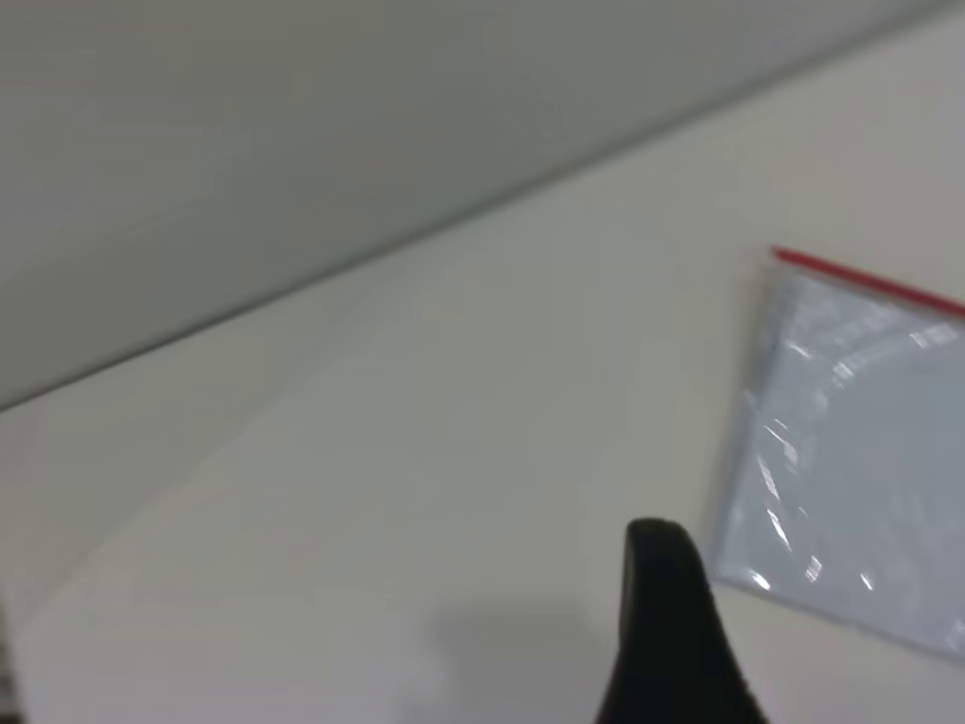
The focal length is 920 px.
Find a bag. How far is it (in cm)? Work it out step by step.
Location: (860, 451)
Endpoints: (827, 616), (911, 288)
Apparent size = sqrt((911 - 827)^2 + (616 - 288)^2) = 339 px
Actual size ≈ 23.3 cm
Depth = focal length * actual size / apparent size = 920 * 23.3 / 339 = 63.2 cm
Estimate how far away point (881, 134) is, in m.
0.680
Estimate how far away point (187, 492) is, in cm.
64.7
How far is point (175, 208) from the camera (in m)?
0.534
